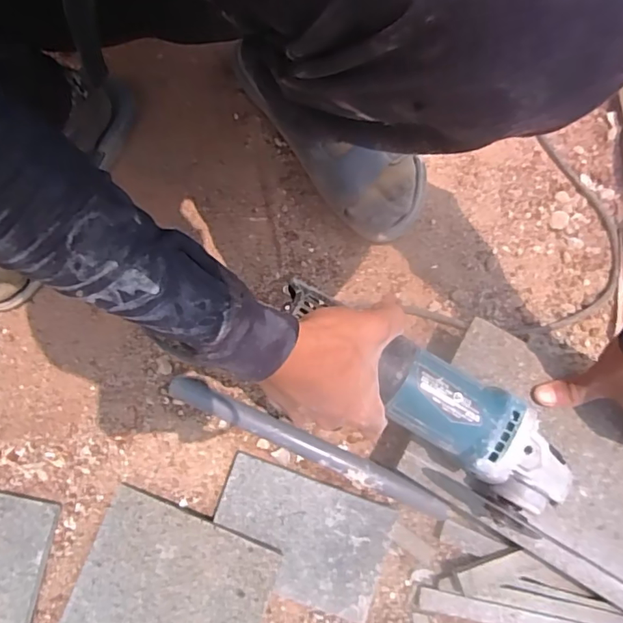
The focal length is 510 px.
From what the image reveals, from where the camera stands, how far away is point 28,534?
16.70 inches

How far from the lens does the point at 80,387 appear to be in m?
0.473

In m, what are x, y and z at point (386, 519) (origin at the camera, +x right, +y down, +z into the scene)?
(0.064, 0.182, 0.447)

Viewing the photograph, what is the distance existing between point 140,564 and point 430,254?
1.317ft

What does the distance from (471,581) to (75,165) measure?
0.442m

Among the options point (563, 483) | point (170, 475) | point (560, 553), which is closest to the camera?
point (563, 483)

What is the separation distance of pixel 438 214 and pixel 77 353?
1.291 feet

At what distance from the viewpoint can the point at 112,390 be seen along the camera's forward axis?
0.473 m

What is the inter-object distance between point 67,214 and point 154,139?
333mm

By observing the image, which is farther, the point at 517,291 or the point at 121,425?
the point at 517,291

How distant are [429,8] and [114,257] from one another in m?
0.189

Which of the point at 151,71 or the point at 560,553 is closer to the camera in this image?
the point at 560,553

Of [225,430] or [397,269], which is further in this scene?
[397,269]

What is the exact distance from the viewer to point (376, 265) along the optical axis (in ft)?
1.737

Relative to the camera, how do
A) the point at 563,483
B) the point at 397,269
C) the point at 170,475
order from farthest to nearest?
the point at 397,269 > the point at 170,475 > the point at 563,483

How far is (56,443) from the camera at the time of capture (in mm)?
445

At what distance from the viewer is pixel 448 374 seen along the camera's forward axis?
1.210ft

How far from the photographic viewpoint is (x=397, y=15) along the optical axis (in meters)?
0.134

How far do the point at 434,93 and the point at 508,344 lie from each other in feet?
1.088

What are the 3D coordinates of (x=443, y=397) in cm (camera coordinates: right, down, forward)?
(9.1, 6.0, 36.1)

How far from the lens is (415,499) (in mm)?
464

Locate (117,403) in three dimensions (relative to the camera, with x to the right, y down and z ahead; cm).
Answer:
(-18.4, 8.7, 46.7)

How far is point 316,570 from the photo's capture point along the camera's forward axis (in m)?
0.440
